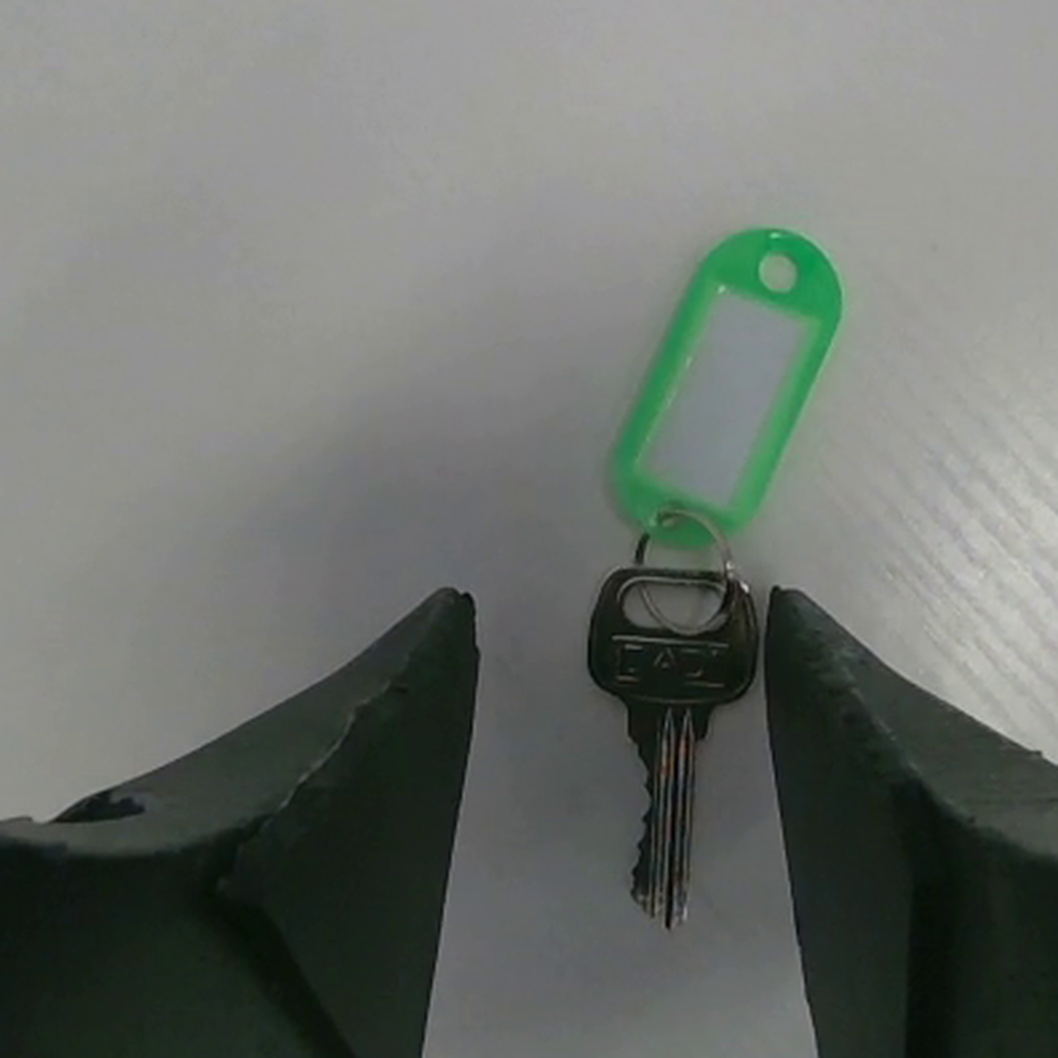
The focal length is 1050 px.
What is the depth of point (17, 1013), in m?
0.04
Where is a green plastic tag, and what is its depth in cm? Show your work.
Location: (709, 428)
Edge pixels: (660, 539), (793, 236)
Span in the image = √((793 − 660)² + (539 − 236)²) = 331 px
Real span ≈ 4.8 cm
Depth = focal length × real span ÷ span in the image = 1050 × 4.8 ÷ 331 = 15.2 cm
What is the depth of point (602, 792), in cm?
15.4
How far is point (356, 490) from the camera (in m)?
0.16
